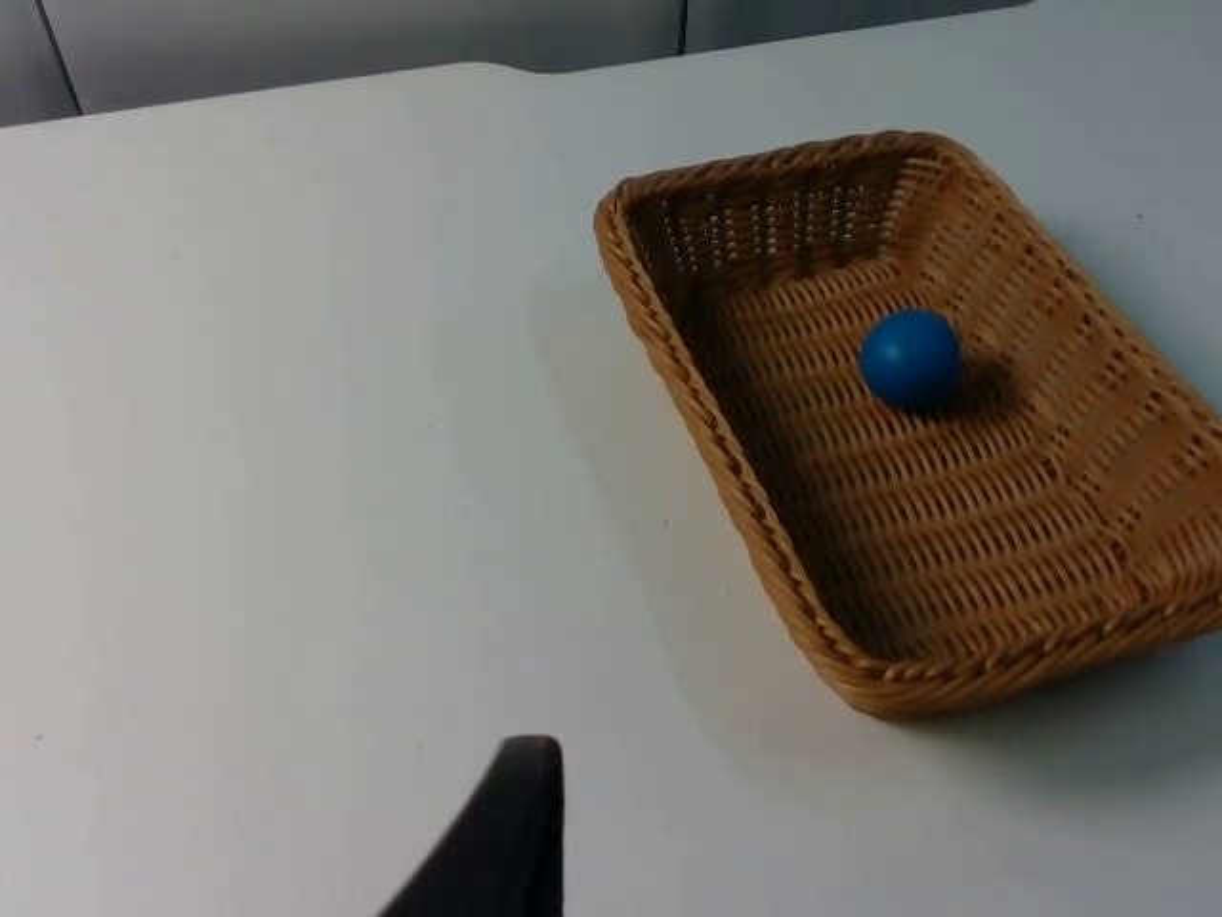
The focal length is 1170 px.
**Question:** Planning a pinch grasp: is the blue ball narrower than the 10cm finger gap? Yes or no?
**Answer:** yes

